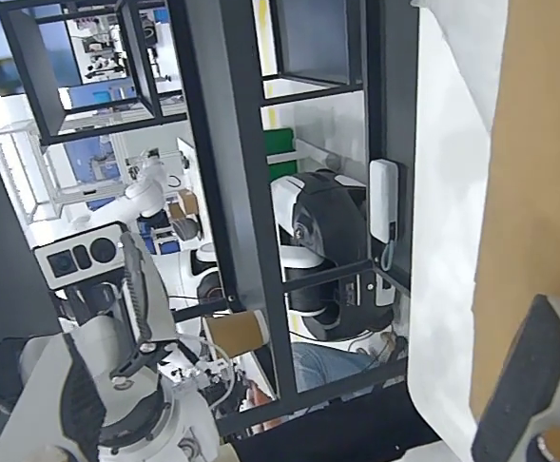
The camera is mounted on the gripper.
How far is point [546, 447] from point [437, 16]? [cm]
33.1 cm.
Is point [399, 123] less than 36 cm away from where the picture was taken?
Nope.
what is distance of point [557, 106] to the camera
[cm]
9.2 cm.
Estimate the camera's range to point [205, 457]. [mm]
373 mm.
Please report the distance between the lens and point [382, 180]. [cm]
86.4 cm.
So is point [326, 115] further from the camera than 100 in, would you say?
Nope.
